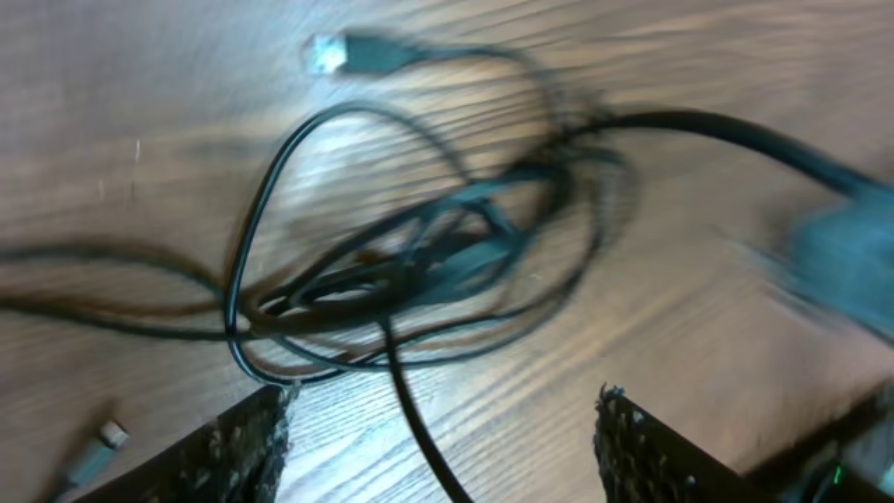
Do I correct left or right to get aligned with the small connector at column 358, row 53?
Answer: Left.
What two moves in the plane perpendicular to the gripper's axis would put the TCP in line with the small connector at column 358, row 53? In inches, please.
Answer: 1.5 inches left, 2.5 inches up.
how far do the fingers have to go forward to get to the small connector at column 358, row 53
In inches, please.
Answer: Approx. 5.5 inches.
